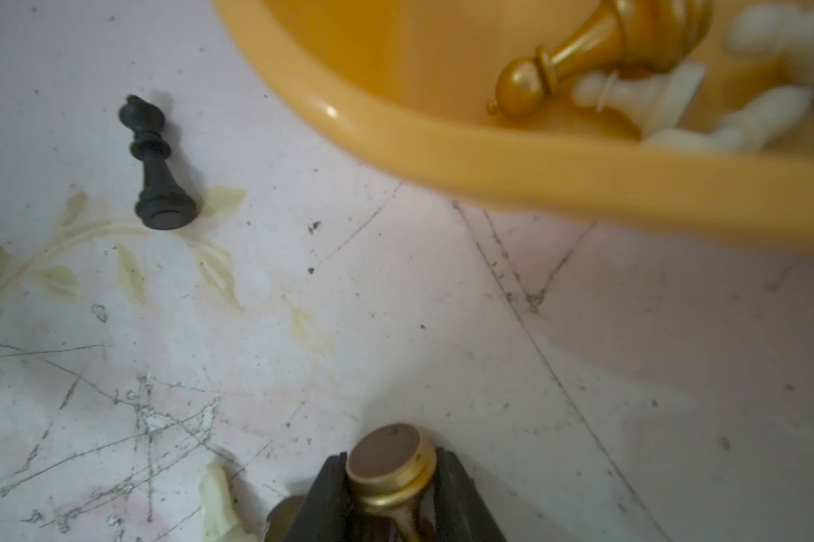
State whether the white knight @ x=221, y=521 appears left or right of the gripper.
left
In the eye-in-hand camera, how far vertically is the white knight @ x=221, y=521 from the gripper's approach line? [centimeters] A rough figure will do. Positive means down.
2
